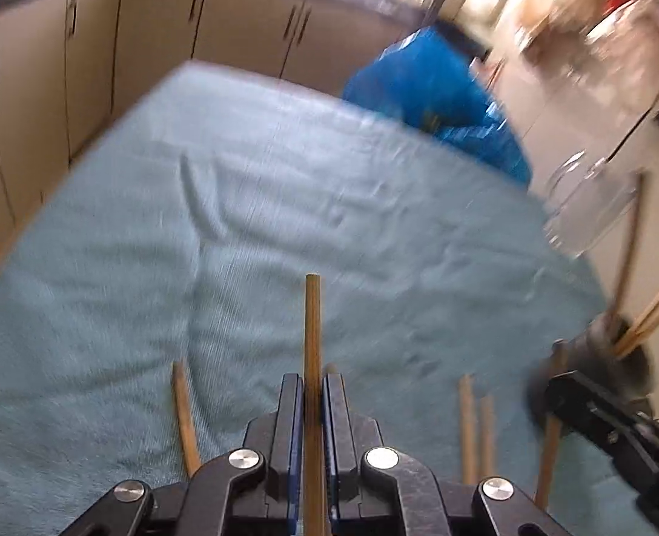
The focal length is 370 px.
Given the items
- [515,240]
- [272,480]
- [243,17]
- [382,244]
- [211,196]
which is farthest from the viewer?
[243,17]

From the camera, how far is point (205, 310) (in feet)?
0.752

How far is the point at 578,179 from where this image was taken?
47.2 cm

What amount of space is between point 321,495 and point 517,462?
0.691ft

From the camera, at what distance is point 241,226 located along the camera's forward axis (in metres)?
0.289

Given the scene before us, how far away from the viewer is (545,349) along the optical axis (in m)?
0.334

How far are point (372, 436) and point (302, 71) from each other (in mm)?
1460

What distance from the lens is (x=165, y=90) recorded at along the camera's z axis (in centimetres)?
38.9

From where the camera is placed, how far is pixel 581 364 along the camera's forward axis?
233 mm

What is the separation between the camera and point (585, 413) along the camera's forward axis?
0.117 meters

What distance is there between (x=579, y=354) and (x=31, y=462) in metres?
0.371

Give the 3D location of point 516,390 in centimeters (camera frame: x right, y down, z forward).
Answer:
(16.4, 10.4, 28.3)

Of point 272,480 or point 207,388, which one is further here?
point 207,388

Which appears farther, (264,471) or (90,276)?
(90,276)

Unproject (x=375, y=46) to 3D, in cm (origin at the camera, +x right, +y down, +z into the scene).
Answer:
(18.2, -83.7, 122.6)

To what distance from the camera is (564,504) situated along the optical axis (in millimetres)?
221

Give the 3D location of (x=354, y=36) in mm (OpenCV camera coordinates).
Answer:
(102, -864, 1193)

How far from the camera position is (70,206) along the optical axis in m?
0.237

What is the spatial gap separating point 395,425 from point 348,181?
0.250 meters

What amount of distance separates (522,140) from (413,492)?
1109mm

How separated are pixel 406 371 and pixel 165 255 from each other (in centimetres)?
19.0

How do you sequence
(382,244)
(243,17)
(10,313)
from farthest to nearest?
(243,17) > (382,244) > (10,313)

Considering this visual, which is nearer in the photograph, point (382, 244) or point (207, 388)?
point (207, 388)
